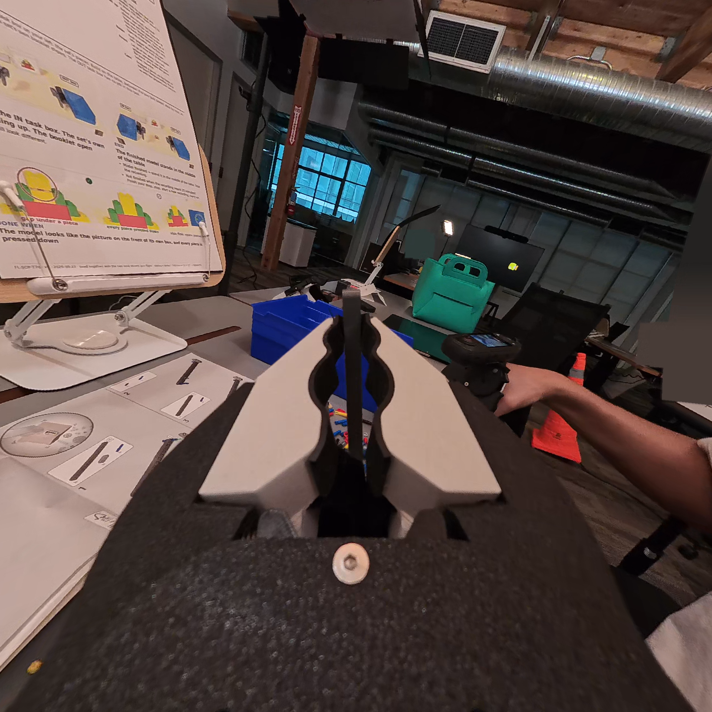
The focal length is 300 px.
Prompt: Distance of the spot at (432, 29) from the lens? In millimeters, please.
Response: 2707

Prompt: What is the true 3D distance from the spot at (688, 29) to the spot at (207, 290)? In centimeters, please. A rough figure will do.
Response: 490

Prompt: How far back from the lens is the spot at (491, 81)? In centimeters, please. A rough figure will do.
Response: 282

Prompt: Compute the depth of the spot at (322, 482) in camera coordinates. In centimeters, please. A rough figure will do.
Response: 7

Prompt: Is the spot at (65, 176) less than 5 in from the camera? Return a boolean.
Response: false

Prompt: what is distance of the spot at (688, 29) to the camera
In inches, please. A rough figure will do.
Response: 103

